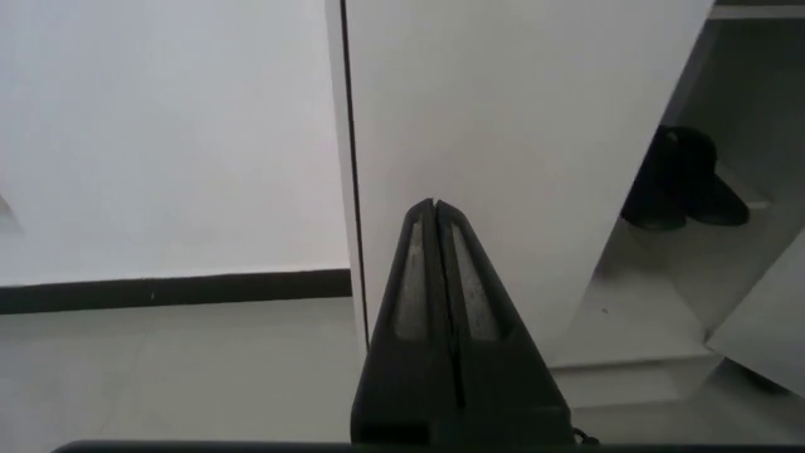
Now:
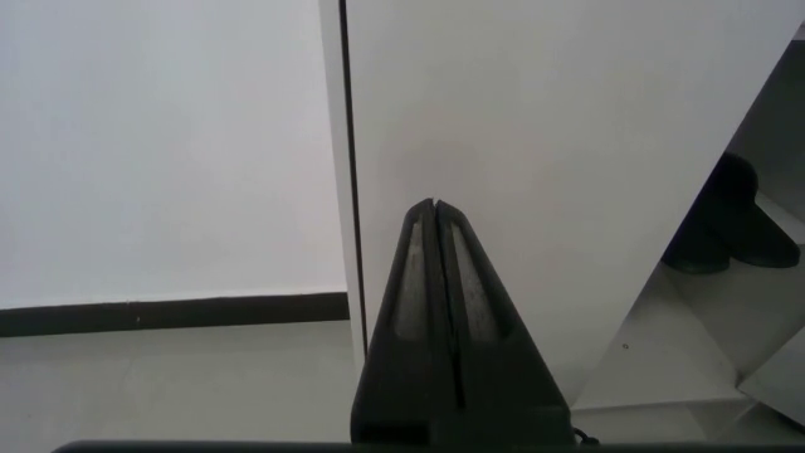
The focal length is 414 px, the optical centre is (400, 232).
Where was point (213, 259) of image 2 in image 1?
[223, 237]
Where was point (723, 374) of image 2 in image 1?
[692, 332]
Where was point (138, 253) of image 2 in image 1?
[155, 232]
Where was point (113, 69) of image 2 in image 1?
[137, 59]
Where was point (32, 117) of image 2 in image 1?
[62, 103]
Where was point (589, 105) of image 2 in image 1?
[542, 67]
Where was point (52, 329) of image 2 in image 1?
[73, 306]
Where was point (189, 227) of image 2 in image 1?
[201, 206]
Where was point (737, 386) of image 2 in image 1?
[705, 343]
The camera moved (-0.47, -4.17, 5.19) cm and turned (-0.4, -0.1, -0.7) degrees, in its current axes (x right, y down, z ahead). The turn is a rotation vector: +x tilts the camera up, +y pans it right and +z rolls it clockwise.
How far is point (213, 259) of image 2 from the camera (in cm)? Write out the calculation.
Same point in image 1: (223, 237)
Lens distortion: small
Corrected for the turn = (223, 237) rotated by (0.4, 0.1, 0.7) degrees = (224, 232)
Disparity in y = 232 - 259 = -27 px
Pixels from centre = 232 - 232 = 0 px
Depth = (focal length * move down - pixels from centre * move ahead) / disparity = (414 * (-4.17) - 0 * 5.19) / (-27) = (-1726.38 - 0) / (-27) = -1726.38 / (-27) = 63.9 cm
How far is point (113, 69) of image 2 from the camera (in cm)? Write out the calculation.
Same point in image 1: (137, 59)
Lens distortion: small
Corrected for the turn = (137, 59) rotated by (0.4, 0.1, 0.7) degrees = (139, 53)
Disparity in x = 139 - 113 = 26 px
Pixels from centre = 139 - 400 = -261 px
Depth = (focal length * move right - pixels from centre * move ahead) / disparity = (414 * (-0.47) - (-261) * 5.19) / 26 = (-194.58 - (-1354.59)) / 26 = 1160.01 / 26 = 44.6 cm
